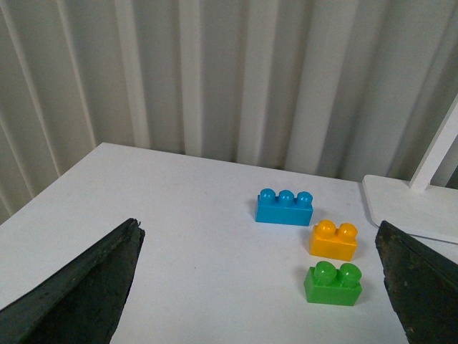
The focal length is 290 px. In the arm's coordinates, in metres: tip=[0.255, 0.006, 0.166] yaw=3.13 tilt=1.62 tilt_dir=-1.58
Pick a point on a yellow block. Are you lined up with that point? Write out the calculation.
Yellow block: at (330, 241)
Going straight down, the gripper lands: below the image
Gap right in the image ≈ 0.150 m
Gap up in the image ≈ 0.256 m
Image right, in the arm's axes = (cos(yaw), sin(yaw)) = (cos(3.13), sin(3.13)) = (-1.000, 0.012)
Image up, in the arm's axes = (-sin(yaw), cos(yaw)) = (-0.012, -1.000)
Move = gap right × image right + gap up × image up = 0.150 × (-1.000, 0.012) + 0.256 × (-0.012, -1.000) = (-0.153, -0.254) m
Target = tip + move = (0.255, 0.006) + (-0.153, -0.254) = (0.102, -0.248) m
Length of the move = √((-0.153)² + (-0.254)²) = 0.297 m
Lined up (within 0.02 m)? 0.297 ≥ 0.02, so no
